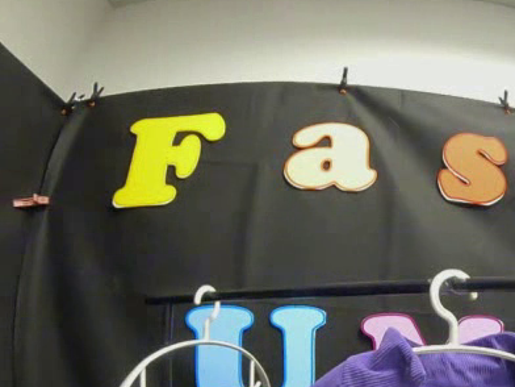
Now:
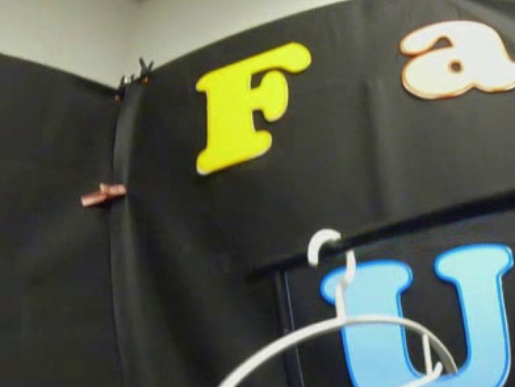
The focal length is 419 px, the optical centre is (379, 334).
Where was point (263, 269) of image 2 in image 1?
[154, 299]
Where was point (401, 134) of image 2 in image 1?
[270, 212]
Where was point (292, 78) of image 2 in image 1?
[205, 144]
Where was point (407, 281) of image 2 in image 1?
[250, 323]
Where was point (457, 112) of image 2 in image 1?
[315, 202]
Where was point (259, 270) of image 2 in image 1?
[151, 299]
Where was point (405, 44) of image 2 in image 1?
[297, 136]
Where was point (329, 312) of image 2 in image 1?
[192, 335]
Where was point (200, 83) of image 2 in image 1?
[134, 126]
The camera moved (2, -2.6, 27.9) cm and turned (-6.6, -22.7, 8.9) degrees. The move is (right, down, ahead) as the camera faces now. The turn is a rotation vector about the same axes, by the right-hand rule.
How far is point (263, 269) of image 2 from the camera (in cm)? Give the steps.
Same point in image 1: (154, 299)
Lens distortion: too large to triangulate
Estimated depth: about 47.2 cm
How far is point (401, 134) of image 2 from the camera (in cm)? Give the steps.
Same point in image 1: (270, 212)
Lens distortion: too large to triangulate
Estimated depth: about 67.6 cm
